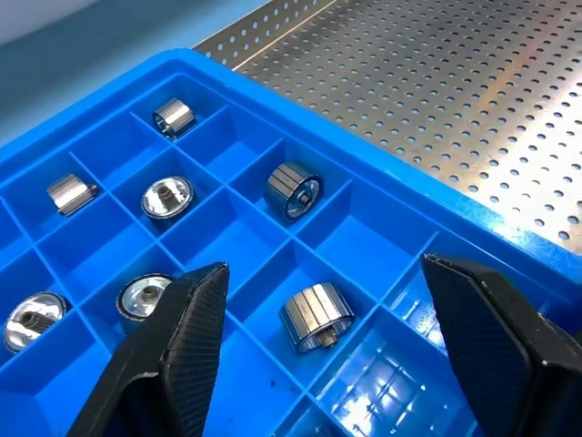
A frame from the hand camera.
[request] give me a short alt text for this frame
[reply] Black gripper fingers over a blue compartment tray holding shiny metal cylindrical parts, next to a perforated metal surface.
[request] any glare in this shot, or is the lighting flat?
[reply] There's some glare, with bright reflections on the shiny plastic near the bottom right.
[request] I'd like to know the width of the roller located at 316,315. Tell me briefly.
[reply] The roller located at 316,315: about 0.032 metres.
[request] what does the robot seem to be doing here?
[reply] It looks like it's picking or placing metal parts in a divided tray.
